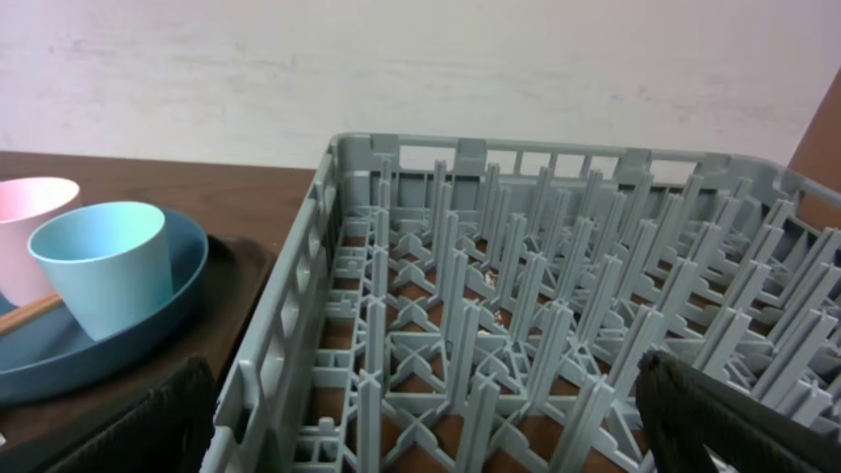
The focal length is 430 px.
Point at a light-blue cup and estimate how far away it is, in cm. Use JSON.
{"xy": [121, 293], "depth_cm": 27.6}
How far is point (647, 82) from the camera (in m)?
0.547
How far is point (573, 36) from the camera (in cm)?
52.0
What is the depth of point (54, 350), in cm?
29.7
